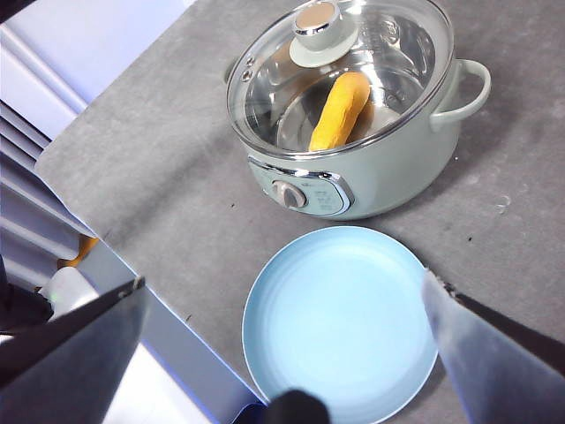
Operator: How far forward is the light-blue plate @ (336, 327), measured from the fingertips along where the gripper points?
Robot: I'd say 22.1 centimeters.
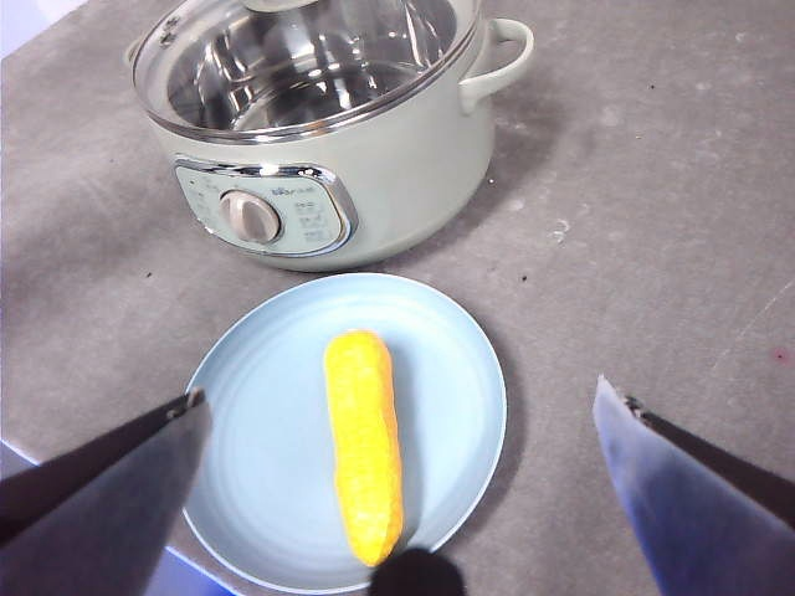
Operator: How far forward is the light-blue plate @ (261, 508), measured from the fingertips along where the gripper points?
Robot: I'd say 14.3 centimeters.
